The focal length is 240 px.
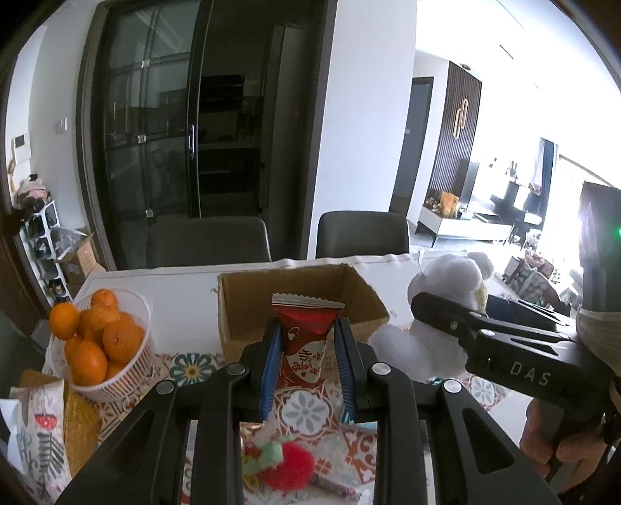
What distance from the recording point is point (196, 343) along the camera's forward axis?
41.6 centimetres

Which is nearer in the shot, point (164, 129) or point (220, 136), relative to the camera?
point (164, 129)

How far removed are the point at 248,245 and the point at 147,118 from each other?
3.884 feet

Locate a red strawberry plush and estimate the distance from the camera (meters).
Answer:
(287, 466), 0.211 meters

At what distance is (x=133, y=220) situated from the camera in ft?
4.274

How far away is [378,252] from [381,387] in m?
0.780

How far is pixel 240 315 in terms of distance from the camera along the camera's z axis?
0.421 m

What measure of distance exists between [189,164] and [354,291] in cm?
130.3

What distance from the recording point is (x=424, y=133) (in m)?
2.413

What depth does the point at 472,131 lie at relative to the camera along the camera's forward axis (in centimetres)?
216.4

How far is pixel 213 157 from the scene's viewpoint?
274.2cm

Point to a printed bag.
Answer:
(39, 435)

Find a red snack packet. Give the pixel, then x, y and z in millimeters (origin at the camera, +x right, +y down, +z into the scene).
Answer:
(305, 342), at (-1, 39, 115)

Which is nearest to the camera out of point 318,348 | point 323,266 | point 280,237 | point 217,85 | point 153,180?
point 318,348

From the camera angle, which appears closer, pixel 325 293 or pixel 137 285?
pixel 325 293

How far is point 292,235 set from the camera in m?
1.838

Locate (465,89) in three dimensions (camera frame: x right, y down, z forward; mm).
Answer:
(1920, -2113, 1819)

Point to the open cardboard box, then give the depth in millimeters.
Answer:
(237, 307), 409 millimeters

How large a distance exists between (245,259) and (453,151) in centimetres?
293.4

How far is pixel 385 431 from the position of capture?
0.163 ft

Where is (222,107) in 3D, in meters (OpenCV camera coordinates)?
(-1.156, -2.122, 2.567)
